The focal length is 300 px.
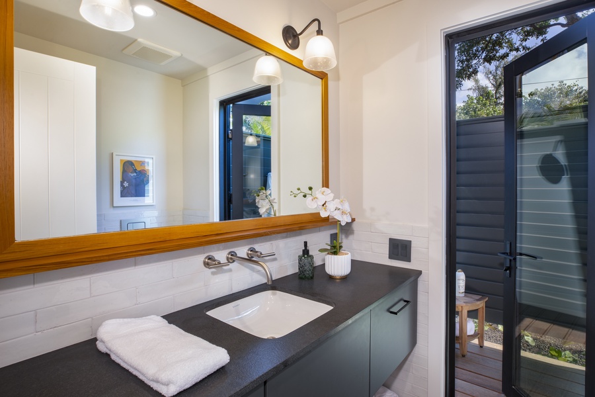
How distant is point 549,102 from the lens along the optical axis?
153 cm

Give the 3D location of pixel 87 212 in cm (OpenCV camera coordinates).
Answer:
(-64, 4, 91)

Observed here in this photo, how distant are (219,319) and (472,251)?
2.59 meters

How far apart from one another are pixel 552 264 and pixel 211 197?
1.72 meters

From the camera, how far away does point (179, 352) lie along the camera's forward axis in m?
0.73

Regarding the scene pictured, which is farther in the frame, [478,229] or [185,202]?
[478,229]

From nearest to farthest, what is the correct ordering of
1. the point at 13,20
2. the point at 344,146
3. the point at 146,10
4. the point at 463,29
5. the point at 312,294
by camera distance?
the point at 13,20 → the point at 146,10 → the point at 312,294 → the point at 463,29 → the point at 344,146

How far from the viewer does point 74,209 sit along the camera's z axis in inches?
34.6

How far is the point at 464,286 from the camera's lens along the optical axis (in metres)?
2.63

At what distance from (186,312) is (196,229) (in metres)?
0.31

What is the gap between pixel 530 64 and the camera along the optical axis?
159 cm

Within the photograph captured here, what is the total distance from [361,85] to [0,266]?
1880mm

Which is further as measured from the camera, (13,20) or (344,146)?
(344,146)

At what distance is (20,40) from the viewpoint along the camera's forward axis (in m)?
0.79

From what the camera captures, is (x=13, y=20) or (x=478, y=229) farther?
(x=478, y=229)

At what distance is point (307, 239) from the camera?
5.76 feet

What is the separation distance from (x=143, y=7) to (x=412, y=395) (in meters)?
2.28

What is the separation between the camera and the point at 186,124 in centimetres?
117

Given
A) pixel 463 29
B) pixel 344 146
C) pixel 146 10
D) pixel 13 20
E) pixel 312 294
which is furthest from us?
pixel 344 146

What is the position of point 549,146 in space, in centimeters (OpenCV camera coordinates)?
(129, -27, 154)

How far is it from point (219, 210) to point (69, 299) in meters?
0.58

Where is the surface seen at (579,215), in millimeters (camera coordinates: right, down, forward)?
(1316, 79, 1395)

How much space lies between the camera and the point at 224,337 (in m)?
0.92
